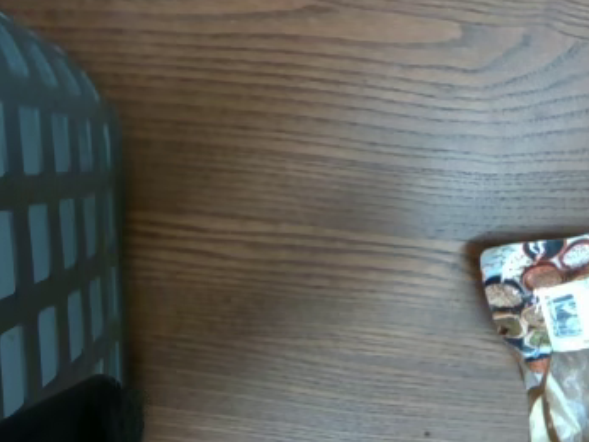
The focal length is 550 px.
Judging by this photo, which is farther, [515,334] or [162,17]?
[162,17]

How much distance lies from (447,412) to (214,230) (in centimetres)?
17.3

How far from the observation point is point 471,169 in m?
0.304

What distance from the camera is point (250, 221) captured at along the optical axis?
12.75 inches

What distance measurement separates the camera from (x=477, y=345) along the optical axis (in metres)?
0.314

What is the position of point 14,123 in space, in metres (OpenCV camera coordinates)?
(-0.093, -0.033, 0.205)

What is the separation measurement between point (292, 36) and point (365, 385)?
0.670 feet

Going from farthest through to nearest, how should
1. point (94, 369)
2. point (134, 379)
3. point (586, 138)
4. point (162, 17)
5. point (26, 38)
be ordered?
point (134, 379) → point (162, 17) → point (586, 138) → point (94, 369) → point (26, 38)

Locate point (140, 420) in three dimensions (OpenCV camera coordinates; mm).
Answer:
(-87, 115, 342)

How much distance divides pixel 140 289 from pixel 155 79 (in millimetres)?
119

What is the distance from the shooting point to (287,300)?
32.6cm

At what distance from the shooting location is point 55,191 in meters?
0.235

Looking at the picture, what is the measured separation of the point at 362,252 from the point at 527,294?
9.5cm

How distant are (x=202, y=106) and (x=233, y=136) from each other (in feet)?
0.078

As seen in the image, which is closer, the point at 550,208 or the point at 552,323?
the point at 552,323

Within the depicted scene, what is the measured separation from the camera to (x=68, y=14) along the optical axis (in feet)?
1.065

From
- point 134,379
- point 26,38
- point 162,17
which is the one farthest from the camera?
point 134,379

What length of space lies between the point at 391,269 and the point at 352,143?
76 millimetres

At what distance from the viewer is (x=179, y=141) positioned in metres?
0.324

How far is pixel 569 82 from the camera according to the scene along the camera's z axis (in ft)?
0.955

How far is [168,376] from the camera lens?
34.0 centimetres

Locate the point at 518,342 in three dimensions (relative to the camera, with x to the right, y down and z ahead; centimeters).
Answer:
(12.1, 6.6, 28.4)
